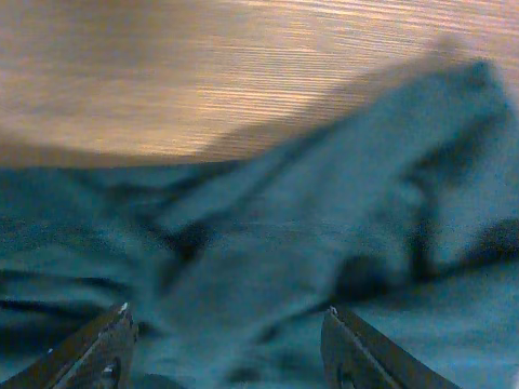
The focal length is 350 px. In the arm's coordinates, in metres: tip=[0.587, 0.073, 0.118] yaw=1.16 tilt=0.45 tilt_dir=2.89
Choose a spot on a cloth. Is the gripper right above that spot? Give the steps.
Cloth: at (377, 217)
Spot straight below the gripper: (243, 256)
Offset right in the image ≈ 0.077 m
Offset up in the image ≈ 0.024 m
Image right, in the arm's axes = (cos(yaw), sin(yaw)) = (cos(1.16), sin(1.16)) = (0.399, 0.917)
Image up, in the arm's axes = (-sin(yaw), cos(yaw)) = (-0.917, 0.399)
Move = offset right × image right + offset up × image up = 0.077 × (0.399, 0.917) + 0.024 × (-0.917, 0.399) = (0.009, 0.080) m
Goal = tip + move = (0.587, 0.073) + (0.009, 0.080) = (0.596, 0.153) m
Distance to move = √(0.009² + 0.080²) = 0.081 m
Lined up (within 0.02 m)? 0.081 ≥ 0.02, so no
